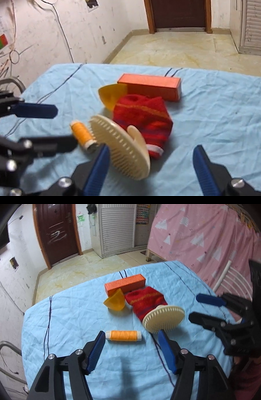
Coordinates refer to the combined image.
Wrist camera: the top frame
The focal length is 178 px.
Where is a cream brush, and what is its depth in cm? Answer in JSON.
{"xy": [124, 148], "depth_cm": 14.2}
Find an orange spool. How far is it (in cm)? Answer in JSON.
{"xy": [82, 133], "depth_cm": 20.5}
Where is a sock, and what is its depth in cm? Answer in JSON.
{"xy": [145, 118], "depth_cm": 19.6}
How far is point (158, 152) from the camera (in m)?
0.175
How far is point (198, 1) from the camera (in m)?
2.017
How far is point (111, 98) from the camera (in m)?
0.232
